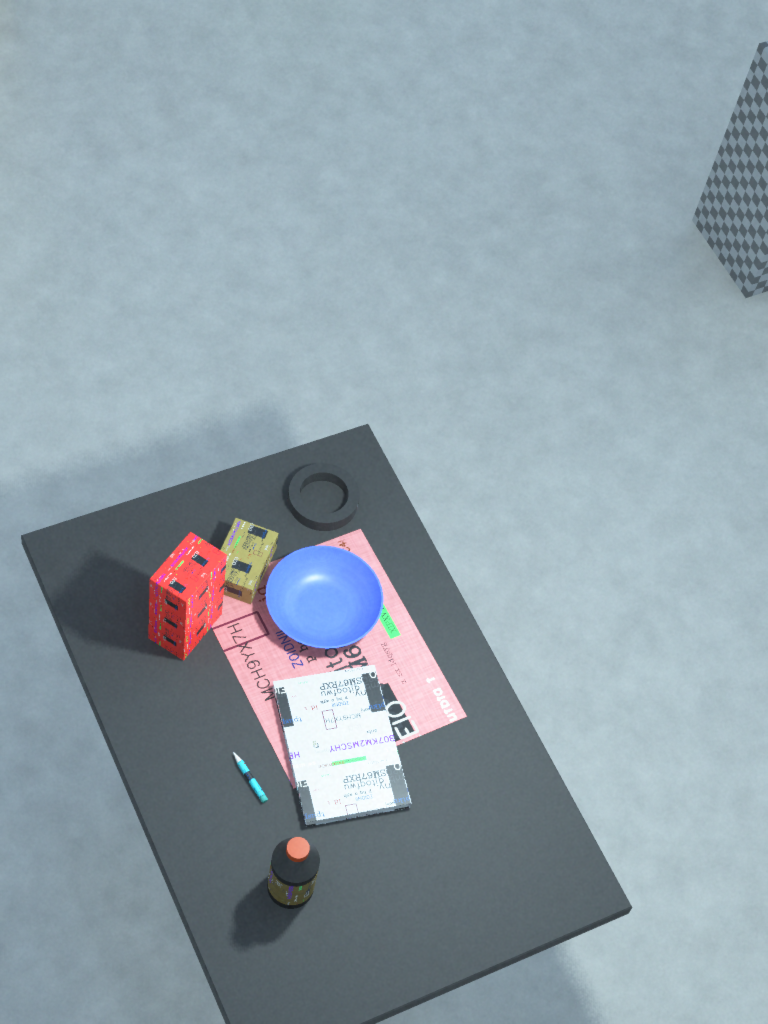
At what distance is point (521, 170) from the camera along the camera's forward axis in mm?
4222

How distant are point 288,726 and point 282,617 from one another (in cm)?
17.9

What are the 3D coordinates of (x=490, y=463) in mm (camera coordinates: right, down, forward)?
(214, -97, 3785)

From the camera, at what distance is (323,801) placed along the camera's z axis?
2.649 meters

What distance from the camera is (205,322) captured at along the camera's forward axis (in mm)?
3893

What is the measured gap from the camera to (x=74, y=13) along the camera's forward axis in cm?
432.4

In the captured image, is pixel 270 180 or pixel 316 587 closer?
pixel 316 587

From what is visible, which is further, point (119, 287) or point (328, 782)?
point (119, 287)

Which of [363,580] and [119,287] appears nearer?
[363,580]

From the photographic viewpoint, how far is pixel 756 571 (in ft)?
12.204

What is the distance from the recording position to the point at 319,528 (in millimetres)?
2902

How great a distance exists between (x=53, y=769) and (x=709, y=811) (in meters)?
1.184

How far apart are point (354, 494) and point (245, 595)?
25.0cm

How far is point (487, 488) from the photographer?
12.310 ft

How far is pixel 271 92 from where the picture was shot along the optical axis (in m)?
4.262

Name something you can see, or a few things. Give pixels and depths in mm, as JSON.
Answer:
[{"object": "pen", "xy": [251, 779], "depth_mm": 2663}, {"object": "box", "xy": [247, 558], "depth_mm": 2813}]

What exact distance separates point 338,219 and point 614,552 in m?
0.978

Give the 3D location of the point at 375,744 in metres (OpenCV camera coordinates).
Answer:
(-0.012, 0.334, 2.705)
